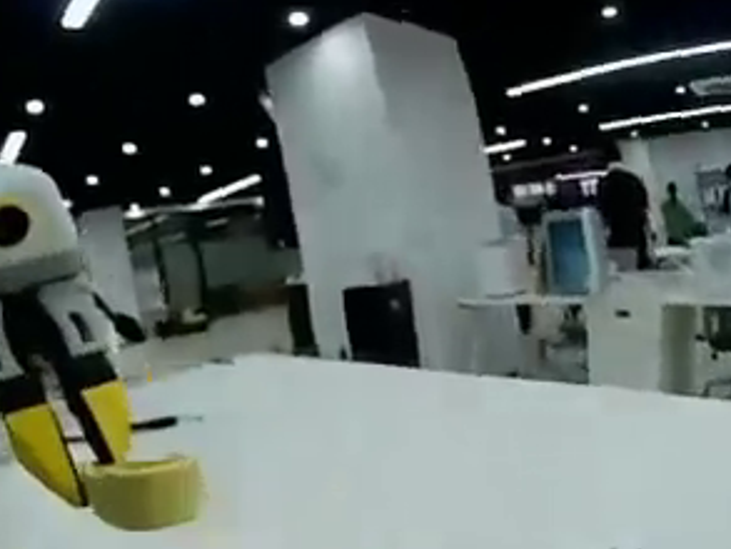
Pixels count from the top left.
1. Calculate the distance from point (552, 363) to point (542, 517). Use m. Digits only.
2.86
2. Could you estimate how far point (133, 492) is from the camera, in m? Digits only.
0.17
3. If I'm looking through this camera, how far away is point (552, 363), in m? Digits only.
3.30
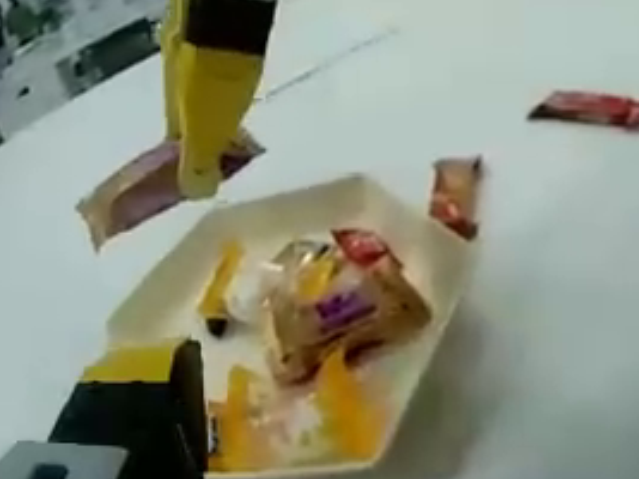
4. Calculate the distance from the reddish packet at (142, 190) to point (479, 408). Use m. Digits only.
0.17
5. Could you estimate how far the reddish packet at (142, 190) is from the camera, in m? Digits only.
0.20
6. If I'm looking through this camera, how far away is point (410, 295), in m? Digits only.
0.25
